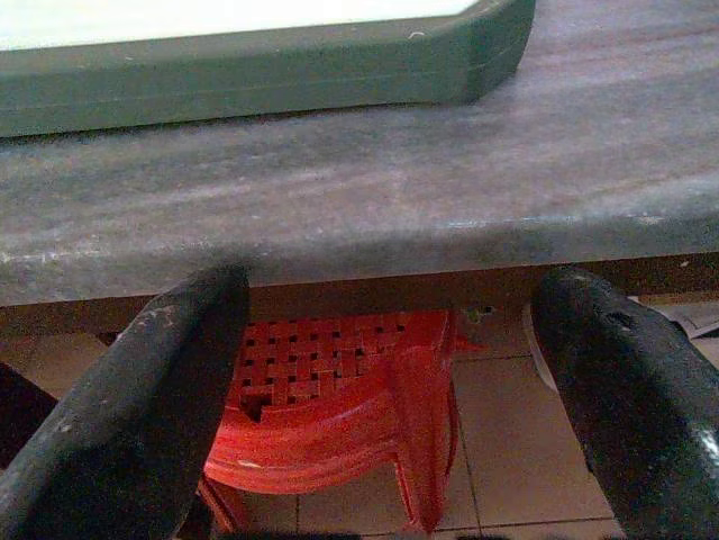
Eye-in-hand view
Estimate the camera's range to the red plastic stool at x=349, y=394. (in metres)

about 0.331 metres

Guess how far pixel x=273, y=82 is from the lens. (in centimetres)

about 10.8 centimetres

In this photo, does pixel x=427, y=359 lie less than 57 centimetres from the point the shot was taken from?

yes

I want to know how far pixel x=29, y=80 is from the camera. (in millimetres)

about 104 millimetres

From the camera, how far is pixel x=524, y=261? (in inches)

about 3.8 inches

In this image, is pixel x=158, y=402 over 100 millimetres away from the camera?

no

